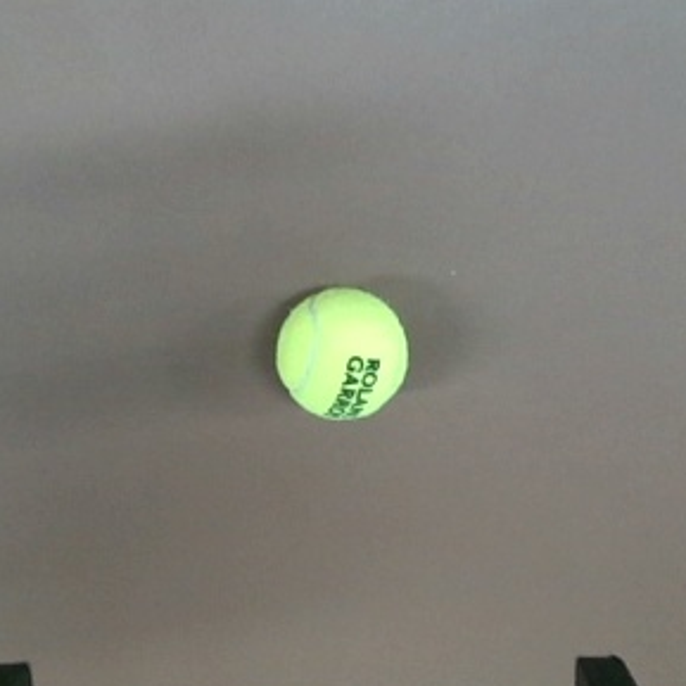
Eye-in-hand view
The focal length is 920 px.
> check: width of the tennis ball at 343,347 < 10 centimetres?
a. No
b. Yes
b. Yes
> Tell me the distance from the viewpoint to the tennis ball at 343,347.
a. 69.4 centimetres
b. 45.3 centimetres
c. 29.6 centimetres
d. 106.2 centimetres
b. 45.3 centimetres
